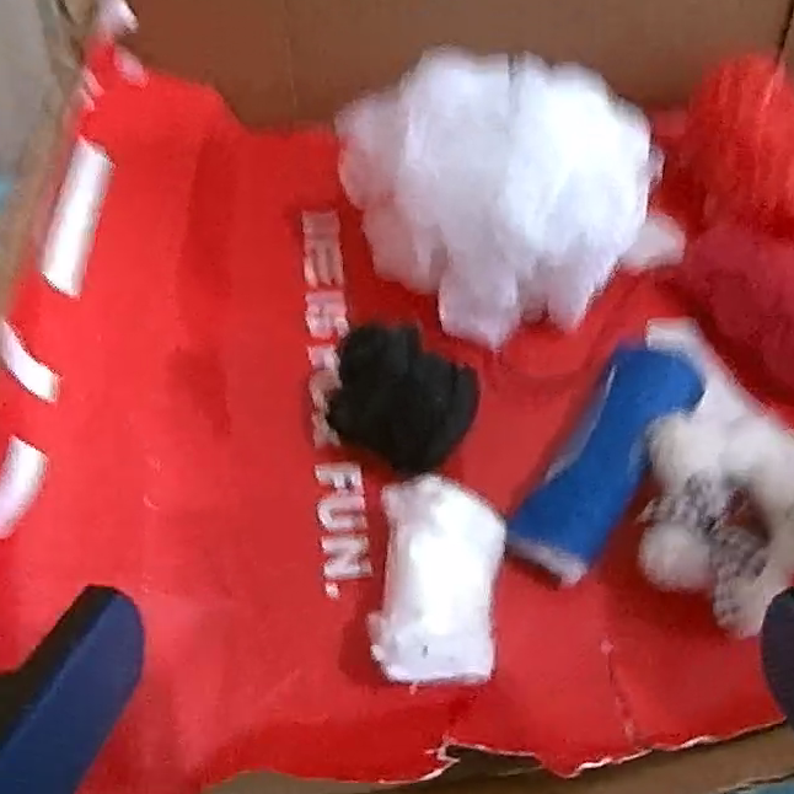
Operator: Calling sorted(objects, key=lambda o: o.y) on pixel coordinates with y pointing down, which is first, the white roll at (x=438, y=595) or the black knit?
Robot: The black knit
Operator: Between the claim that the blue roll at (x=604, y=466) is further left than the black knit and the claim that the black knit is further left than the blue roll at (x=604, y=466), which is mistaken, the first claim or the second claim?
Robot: The first claim
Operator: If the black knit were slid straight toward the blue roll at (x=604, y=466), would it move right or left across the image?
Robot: Right
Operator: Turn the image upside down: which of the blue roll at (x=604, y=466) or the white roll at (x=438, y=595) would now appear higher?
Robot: The white roll
